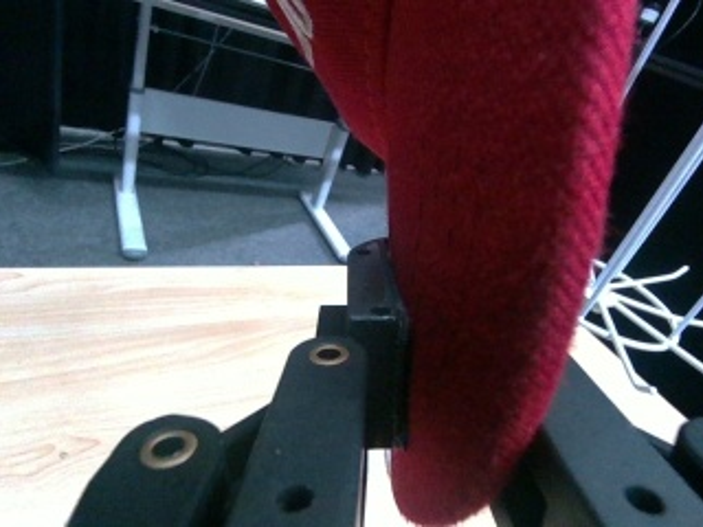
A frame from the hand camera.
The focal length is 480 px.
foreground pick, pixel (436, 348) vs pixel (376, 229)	pixel (436, 348)
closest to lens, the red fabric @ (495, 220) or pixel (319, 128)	the red fabric @ (495, 220)
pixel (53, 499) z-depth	28.1 centimetres
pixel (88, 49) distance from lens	162.8 centimetres
